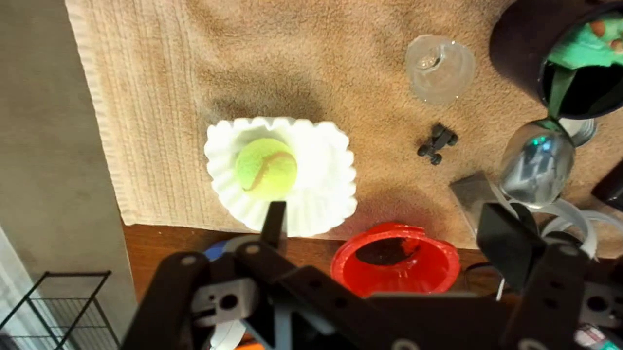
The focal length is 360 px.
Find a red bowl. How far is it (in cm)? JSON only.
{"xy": [449, 272], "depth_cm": 41.9}
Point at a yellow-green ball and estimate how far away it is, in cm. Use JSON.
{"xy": [266, 169], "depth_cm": 34.0}
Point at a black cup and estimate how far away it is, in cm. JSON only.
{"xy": [523, 46], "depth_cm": 27.6}
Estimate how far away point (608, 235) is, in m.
0.44
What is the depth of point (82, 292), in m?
1.69
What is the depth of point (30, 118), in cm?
123.1
